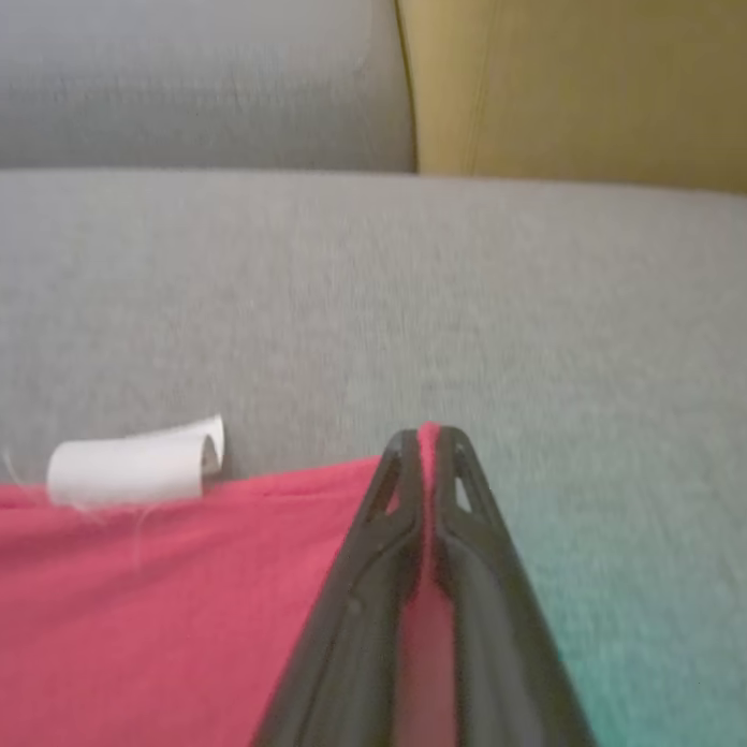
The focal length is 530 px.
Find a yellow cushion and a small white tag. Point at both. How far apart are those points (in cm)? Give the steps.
Yellow cushion: pixel (647, 71), depth: about 29.2 cm
Small white tag: pixel (135, 464), depth: about 12.4 cm
Gap in the image plane: about 27.9 cm
Depth gap = 29.2 - 12.4 = 16.8 cm
Distance = sqrt(gap in the image plane^2 + depth gap^2) = sqrt(27.9^2 + 16.8^2) = 32.6 cm
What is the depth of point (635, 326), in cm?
19.0
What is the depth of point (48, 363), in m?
0.15
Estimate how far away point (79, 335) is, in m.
0.16
